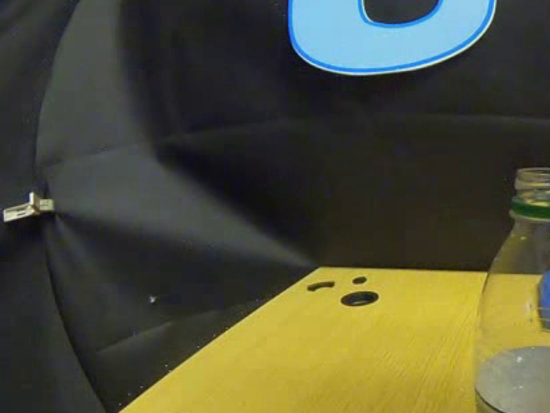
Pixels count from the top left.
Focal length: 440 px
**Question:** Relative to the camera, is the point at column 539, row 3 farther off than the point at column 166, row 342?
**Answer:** No.

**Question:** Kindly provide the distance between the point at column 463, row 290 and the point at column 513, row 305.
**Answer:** Approximately 16.4 inches.

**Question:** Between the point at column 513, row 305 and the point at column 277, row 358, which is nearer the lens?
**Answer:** The point at column 513, row 305.

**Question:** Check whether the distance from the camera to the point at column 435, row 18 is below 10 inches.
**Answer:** No.

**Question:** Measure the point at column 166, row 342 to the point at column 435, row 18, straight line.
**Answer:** Approximately 28.0 inches.

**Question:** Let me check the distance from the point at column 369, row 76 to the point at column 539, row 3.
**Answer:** Approximately 9.8 inches.

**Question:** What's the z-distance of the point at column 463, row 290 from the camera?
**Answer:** Approximately 20.0 inches.

